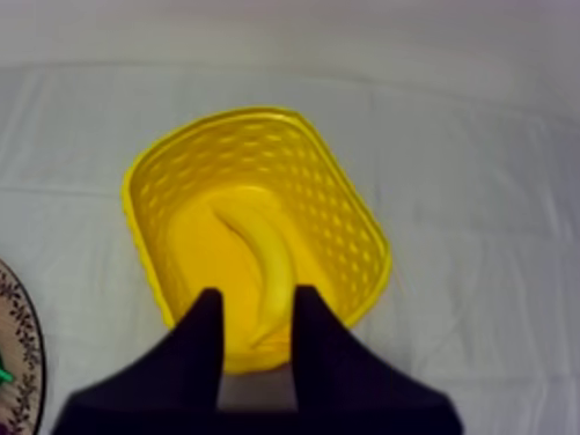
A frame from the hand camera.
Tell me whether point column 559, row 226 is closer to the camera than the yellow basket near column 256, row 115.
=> no
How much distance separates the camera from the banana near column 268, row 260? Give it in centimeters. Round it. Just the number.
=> 44
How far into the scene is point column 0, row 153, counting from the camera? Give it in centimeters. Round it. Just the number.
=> 48
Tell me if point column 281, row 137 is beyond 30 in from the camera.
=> no
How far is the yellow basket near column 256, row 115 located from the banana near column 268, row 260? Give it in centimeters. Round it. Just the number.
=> 14
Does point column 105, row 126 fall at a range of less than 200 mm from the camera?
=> no
